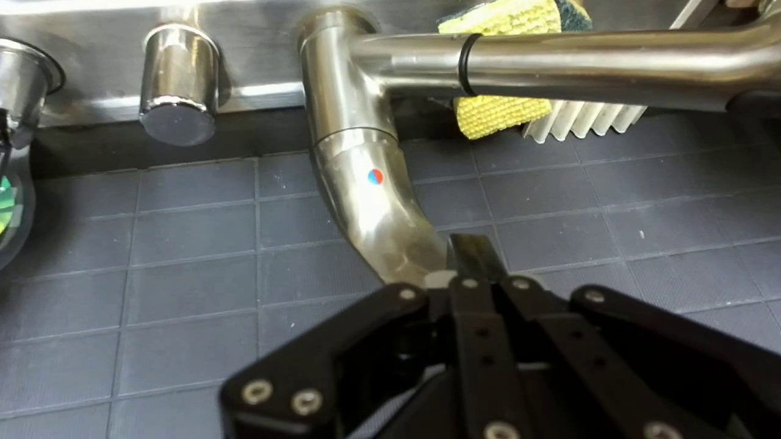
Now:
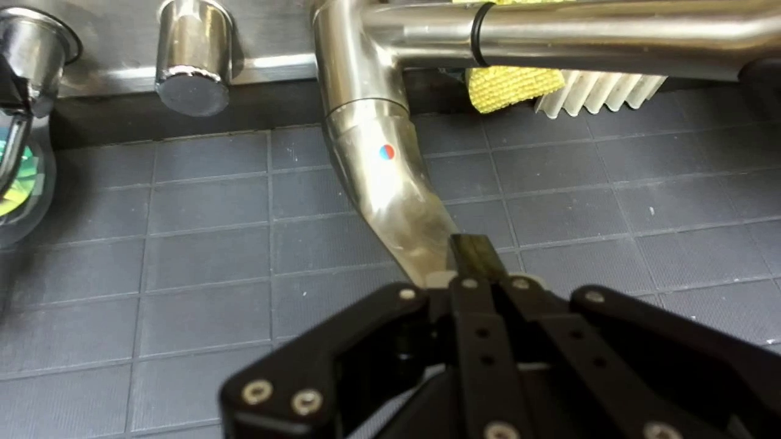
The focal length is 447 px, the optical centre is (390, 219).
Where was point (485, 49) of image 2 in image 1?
[473, 79]
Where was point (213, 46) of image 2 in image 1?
[200, 75]
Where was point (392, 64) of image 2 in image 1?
[380, 93]
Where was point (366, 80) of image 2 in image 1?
[354, 109]
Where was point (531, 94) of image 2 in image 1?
[519, 120]
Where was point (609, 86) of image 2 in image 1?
[595, 112]
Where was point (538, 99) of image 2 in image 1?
[525, 124]
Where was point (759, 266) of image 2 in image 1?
[750, 289]
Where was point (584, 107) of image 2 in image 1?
[571, 132]
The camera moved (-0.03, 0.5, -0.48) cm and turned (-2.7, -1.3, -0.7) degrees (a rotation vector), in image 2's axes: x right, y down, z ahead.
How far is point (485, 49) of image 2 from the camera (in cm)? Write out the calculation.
Same point in image 1: (473, 79)
Lens distortion: small
With the camera's turn undone = (473, 79) rotated by (2.7, 1.3, 0.7) degrees = (487, 56)
Parallax in y = 56 - 49 = 7 px, too small to triangulate
Depth ≈ 22.1 cm
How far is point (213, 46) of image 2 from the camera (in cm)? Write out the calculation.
Same point in image 1: (200, 75)
Lens distortion: small
With the camera's turn undone = (200, 75) rotated by (2.7, 1.3, 0.7) degrees = (211, 51)
Parallax in y = 51 - 46 = 5 px, too small to triangulate
Depth ≈ 27.5 cm
